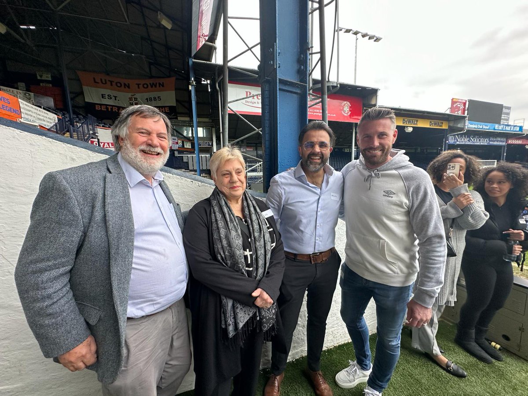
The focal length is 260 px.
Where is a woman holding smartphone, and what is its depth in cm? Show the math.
Location: (460, 221)
Opposite edges: (438, 364), (461, 151)
Size in pixels = sqrt((461 - 438)^2 + (364 - 151)^2) = 214 px
Physical size: about 142.5 cm
Depth = focal length * physical size / size in pixels = 260 * 142.5 / 214 = 173.1 cm
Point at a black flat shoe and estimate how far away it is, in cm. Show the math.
Location: (449, 368)
Opposite edges: (425, 354), (467, 375)
Size in pixels = sqrt((467 - 425)^2 + (375 - 354)^2) = 47 px
Physical size: about 30.9 cm
Depth = focal length * physical size / size in pixels = 260 * 30.9 / 47 = 170.9 cm
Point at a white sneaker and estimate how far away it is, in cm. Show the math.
Location: (352, 375)
Opposite edges: (335, 381), (372, 368)
Size in pixels = sqrt((372 - 335)^2 + (381 - 368)^2) = 39 px
Physical size: about 24.5 cm
Depth = focal length * physical size / size in pixels = 260 * 24.5 / 39 = 163.3 cm
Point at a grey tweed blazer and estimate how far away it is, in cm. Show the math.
Location: (81, 262)
Opposite edges: (87, 163), (98, 379)
Size in pixels = sqrt((98 - 87)^2 + (379 - 163)^2) = 216 px
Physical size: about 78.9 cm
Depth = focal length * physical size / size in pixels = 260 * 78.9 / 216 = 95.0 cm
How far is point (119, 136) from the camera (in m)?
1.12
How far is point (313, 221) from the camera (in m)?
1.48
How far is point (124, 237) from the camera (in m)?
0.99
